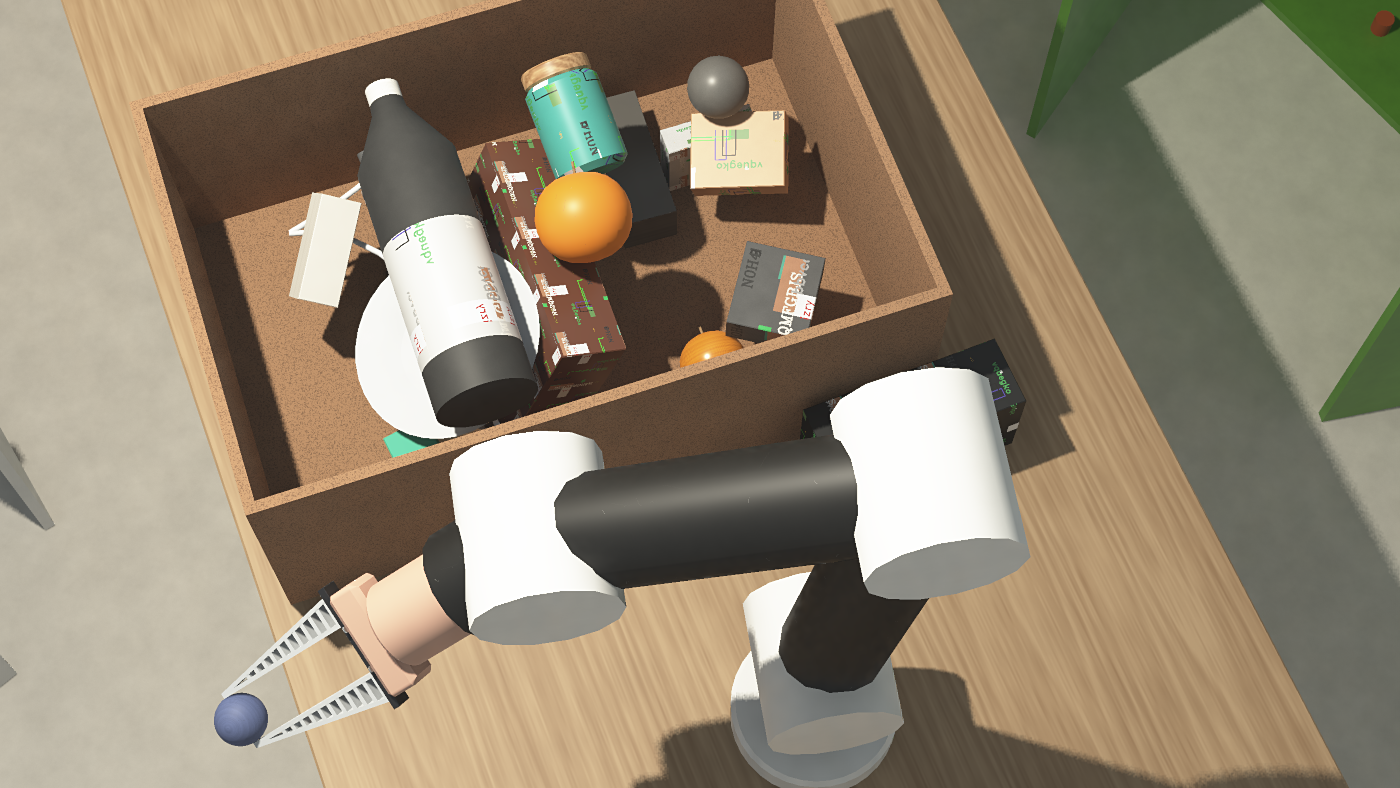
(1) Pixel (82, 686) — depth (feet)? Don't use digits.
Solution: nine feet
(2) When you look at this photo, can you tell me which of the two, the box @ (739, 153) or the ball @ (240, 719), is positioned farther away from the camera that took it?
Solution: the box
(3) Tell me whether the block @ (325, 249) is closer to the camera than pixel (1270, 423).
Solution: yes
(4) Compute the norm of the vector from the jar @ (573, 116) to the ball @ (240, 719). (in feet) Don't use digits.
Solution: two feet
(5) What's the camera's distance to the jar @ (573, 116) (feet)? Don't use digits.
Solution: six feet
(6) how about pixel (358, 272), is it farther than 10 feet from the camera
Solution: no
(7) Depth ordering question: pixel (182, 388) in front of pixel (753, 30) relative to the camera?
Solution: no
